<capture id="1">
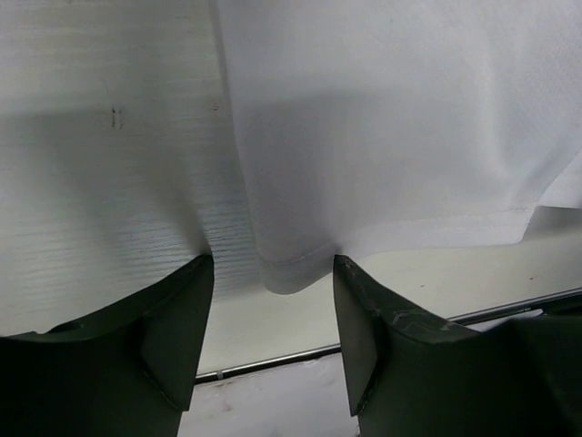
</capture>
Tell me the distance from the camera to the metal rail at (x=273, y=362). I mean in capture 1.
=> 25.9 cm
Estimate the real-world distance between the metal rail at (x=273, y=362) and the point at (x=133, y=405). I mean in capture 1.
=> 19.5 cm
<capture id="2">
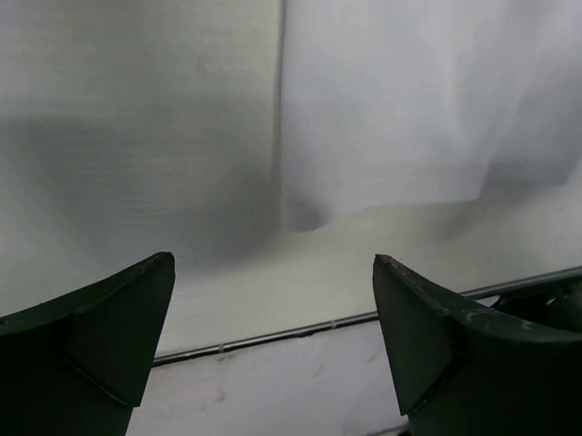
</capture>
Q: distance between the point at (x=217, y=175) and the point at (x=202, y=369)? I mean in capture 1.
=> 16.9 cm
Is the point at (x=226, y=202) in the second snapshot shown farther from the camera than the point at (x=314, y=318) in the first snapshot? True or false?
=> false
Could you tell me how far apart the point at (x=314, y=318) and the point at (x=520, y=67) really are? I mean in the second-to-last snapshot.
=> 16.4 cm
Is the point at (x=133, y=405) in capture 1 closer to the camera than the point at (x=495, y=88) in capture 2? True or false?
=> true
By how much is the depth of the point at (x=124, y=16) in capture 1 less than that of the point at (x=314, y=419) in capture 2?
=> 39.6 cm
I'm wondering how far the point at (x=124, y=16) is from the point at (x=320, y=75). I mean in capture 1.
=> 4.8 cm
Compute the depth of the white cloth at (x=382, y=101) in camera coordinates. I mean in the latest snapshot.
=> 16.7 cm
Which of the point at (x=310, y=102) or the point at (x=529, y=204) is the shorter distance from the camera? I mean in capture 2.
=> the point at (x=310, y=102)
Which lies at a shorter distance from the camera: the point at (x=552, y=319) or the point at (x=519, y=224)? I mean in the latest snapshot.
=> the point at (x=519, y=224)
